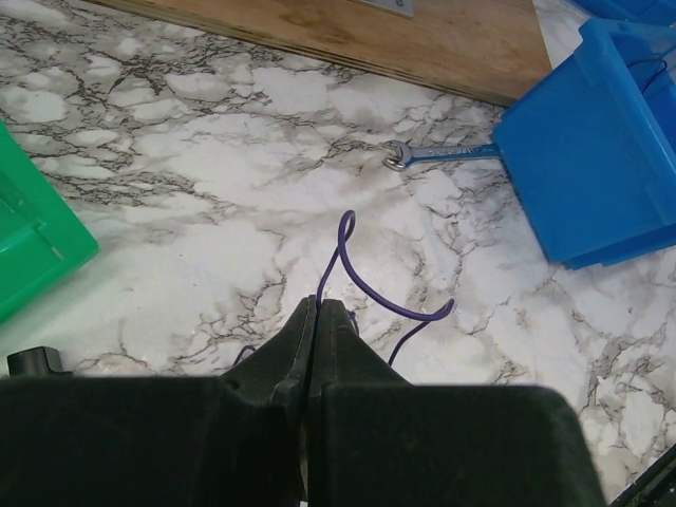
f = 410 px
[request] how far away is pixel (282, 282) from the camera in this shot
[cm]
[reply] The camera is 25.3 centimeters from pixel (282, 282).
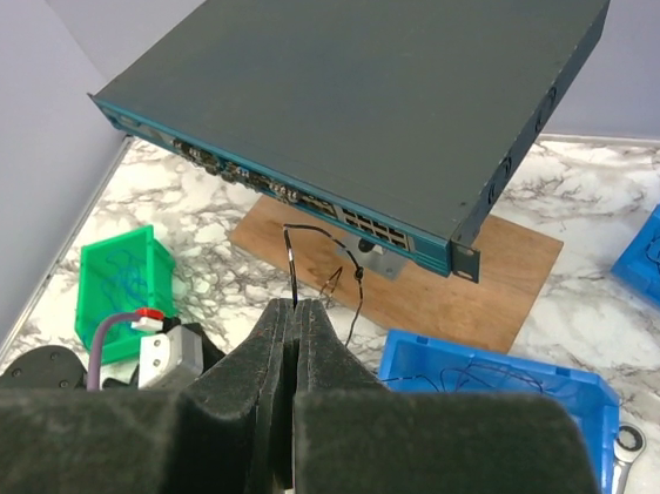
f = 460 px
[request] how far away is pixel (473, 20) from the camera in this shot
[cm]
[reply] The camera is 41.4 centimeters from pixel (473, 20).
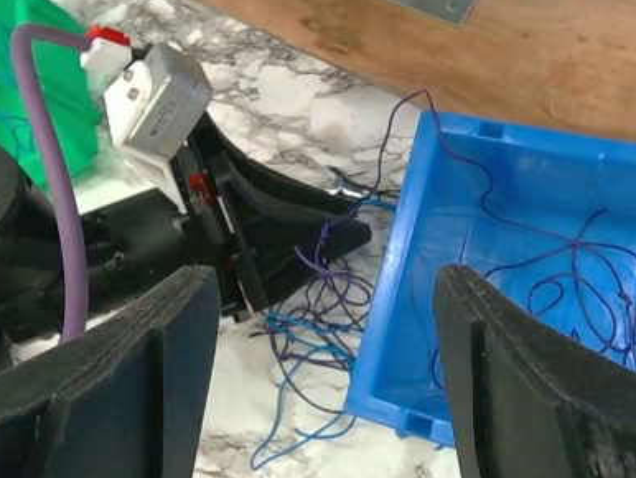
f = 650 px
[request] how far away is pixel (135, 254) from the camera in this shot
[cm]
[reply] The camera is 34.1 centimeters from pixel (135, 254).
